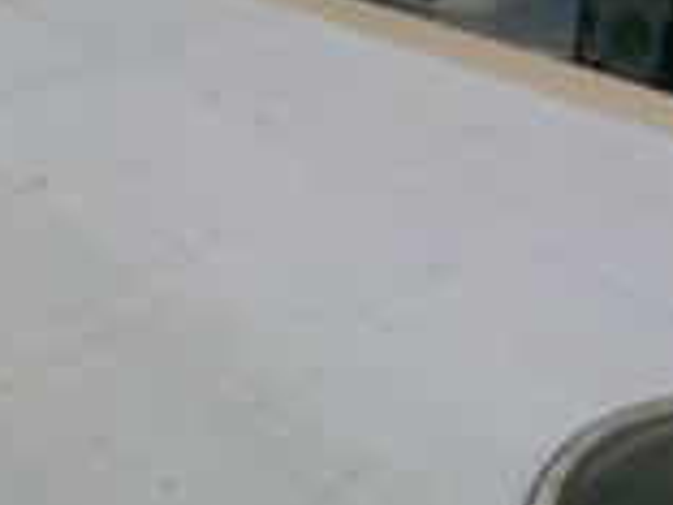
Checking the spot at pixel <610, 19> against the spot at pixel <545, 23>, the one with less depth is the spot at pixel <610, 19>.
In camera coordinates, the spot at pixel <282, 399> has a depth of 11.2 inches.
The distance separating the spot at pixel <575, 299> and the spot at pixel <282, 399> is roughly 4.4 inches.
The spot at pixel <575, 299> sits 13.2 inches from the camera.
